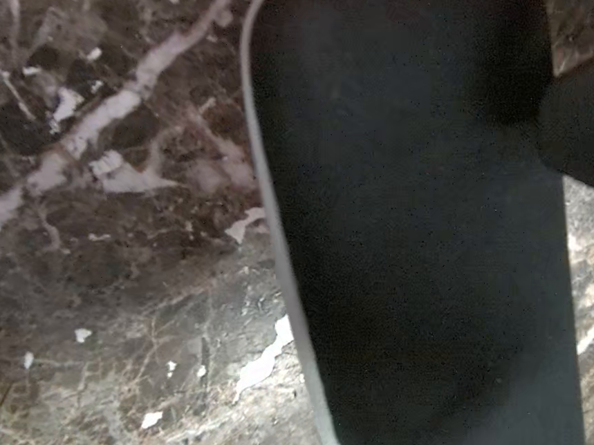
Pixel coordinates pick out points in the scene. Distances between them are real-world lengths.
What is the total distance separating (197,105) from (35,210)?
0.052m

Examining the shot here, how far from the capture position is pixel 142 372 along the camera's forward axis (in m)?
0.163

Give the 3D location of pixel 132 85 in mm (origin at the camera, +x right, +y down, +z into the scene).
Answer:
(-42, -35, 147)

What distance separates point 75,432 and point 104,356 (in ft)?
0.084

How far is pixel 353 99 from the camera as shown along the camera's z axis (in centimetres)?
9.5

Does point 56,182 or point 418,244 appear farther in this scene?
point 56,182

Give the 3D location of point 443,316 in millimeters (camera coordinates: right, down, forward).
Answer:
(34, 20, 103)

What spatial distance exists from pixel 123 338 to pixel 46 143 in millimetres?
56

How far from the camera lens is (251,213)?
0.154 meters

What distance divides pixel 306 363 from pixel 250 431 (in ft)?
0.228

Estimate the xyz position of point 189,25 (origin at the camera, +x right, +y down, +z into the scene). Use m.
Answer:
(-0.027, -0.050, 0.144)

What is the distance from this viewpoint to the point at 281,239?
10.7cm

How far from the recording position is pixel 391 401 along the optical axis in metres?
0.106

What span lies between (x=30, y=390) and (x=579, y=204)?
0.619 ft

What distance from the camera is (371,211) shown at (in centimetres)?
9.8

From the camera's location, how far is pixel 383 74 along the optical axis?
94 mm

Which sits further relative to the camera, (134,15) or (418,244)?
(134,15)

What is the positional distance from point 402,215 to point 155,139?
0.082 m

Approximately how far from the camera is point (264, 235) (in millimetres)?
155

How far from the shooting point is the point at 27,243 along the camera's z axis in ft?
0.507

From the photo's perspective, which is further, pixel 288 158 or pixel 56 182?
pixel 56 182
